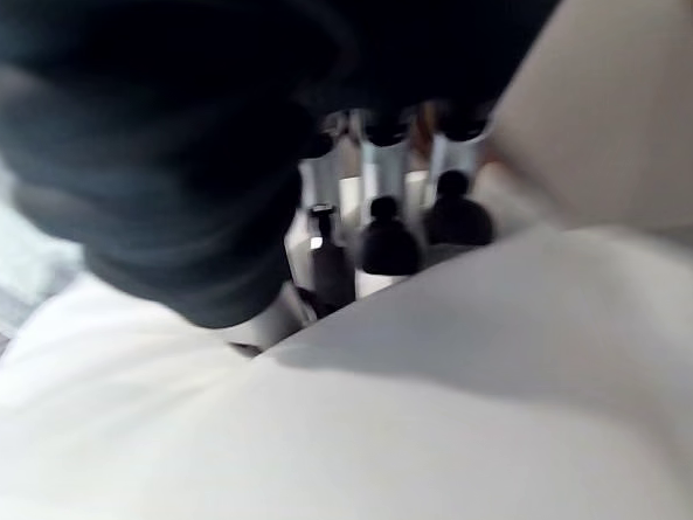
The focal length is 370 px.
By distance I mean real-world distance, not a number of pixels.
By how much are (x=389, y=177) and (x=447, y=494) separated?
0.340 feet

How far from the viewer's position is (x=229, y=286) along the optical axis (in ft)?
0.330

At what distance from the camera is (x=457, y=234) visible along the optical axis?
0.494 feet

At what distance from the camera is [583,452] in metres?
0.103

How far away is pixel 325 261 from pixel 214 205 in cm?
7.8

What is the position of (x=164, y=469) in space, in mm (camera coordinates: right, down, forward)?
(-60, 69, 117)

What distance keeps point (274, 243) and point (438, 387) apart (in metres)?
0.072

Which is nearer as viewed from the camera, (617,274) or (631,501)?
(631,501)

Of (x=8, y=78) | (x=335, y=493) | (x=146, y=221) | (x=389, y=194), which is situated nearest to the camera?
(x=8, y=78)

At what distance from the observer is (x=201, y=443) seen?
11.9 centimetres

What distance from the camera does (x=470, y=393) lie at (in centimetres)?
11.8

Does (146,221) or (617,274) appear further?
(617,274)

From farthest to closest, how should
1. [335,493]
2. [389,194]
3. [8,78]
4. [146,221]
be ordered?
[389,194], [335,493], [146,221], [8,78]

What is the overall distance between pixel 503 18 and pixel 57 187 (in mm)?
92

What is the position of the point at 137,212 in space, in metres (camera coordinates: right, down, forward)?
(-0.042, -0.009, 0.073)

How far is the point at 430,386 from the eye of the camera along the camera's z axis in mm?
121

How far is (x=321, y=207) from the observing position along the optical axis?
0.491 feet

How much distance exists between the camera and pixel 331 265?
0.492ft

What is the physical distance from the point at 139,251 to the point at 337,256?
0.269 feet

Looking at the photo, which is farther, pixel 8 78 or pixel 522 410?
pixel 522 410

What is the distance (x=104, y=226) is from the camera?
0.077 metres

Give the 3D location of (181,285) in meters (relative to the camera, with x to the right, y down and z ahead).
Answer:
(-0.043, 0.007, 0.096)

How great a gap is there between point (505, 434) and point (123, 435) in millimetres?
135
